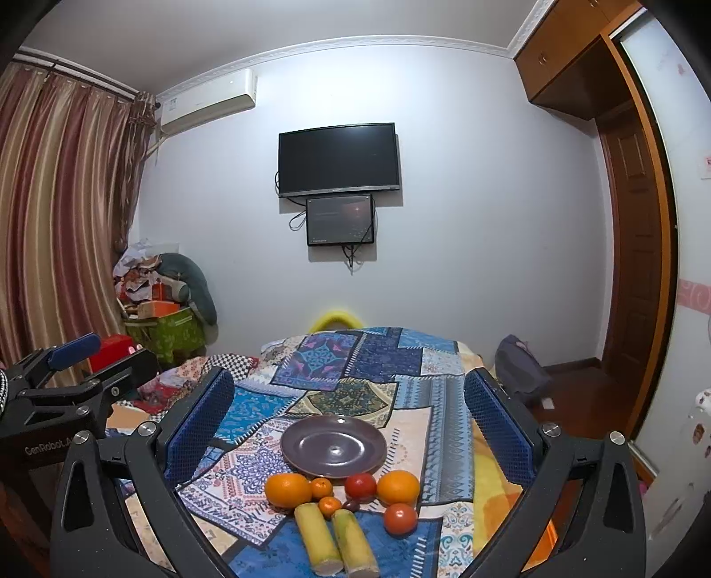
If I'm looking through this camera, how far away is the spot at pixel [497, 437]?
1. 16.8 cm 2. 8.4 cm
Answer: 2. 8.4 cm
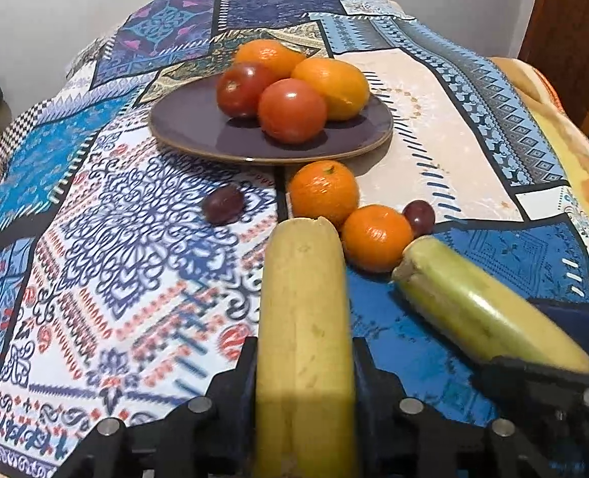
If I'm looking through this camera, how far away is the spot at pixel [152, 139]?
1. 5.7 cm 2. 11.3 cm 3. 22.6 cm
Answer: 3. 22.6 cm
